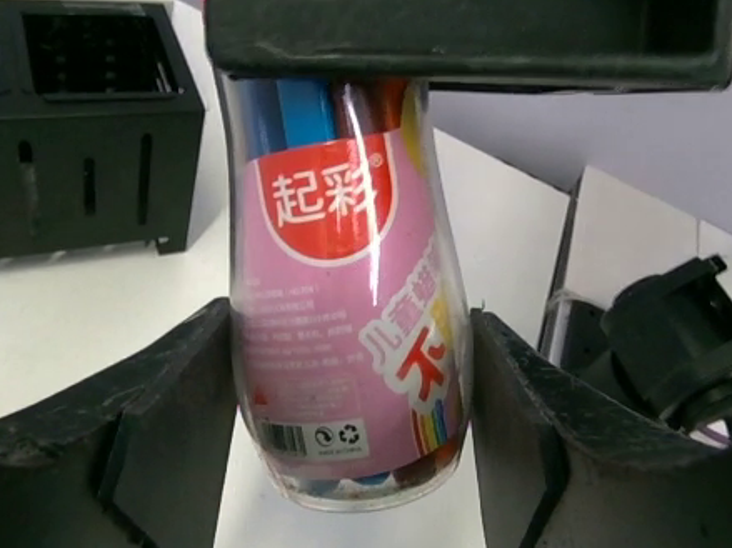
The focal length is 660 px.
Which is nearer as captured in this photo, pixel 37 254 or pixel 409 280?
pixel 409 280

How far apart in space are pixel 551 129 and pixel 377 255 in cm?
58.8

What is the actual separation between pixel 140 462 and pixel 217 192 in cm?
43.6

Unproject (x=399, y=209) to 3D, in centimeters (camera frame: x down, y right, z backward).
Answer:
(-1.2, 0.6, -11.7)

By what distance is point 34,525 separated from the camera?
63mm

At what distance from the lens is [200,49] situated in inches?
23.98

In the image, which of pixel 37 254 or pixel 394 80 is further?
pixel 37 254

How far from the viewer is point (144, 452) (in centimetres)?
9.0

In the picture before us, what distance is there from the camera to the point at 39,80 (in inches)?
15.98

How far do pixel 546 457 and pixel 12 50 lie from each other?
374mm

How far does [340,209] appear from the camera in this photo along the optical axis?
114 mm

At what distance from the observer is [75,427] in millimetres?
80

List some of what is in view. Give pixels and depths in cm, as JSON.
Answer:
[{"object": "black organiser", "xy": [14, 129], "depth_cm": 32.9}]

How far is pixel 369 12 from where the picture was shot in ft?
0.33

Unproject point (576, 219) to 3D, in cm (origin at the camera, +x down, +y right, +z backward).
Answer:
(-5.1, 19.4, -60.0)

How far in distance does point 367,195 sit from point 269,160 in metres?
0.02

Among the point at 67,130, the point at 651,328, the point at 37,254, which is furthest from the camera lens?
the point at 37,254

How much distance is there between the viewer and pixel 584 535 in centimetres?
6.4
